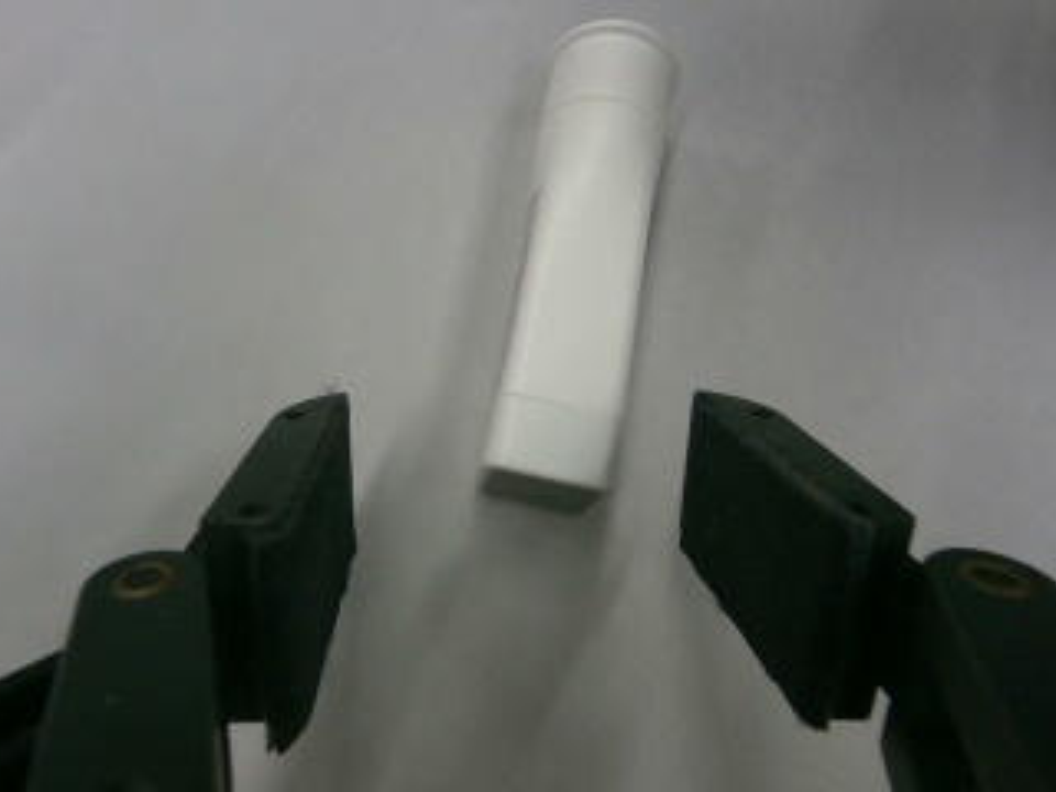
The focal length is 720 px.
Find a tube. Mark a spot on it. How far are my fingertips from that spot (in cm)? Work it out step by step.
Where the fingertips would meet: pixel (523, 443), depth ~ 11.4 cm
Tube: pixel (579, 282), depth ~ 11.8 cm
Forward = object depth - fingertip depth = 11.8 - 11.4 = 0.4 cm
Right of the fingertips ~ 1.0 cm
Down from the fingertips ~ -2.6 cm
Total distance = sqrt(forward**2 + right**2 + down**2) = sqrt(0.4**2 + 1.0**2 + (-2.6)**2) = 2.8 cm
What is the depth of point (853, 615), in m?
0.067
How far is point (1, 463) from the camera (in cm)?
12.1
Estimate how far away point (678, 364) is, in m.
0.137
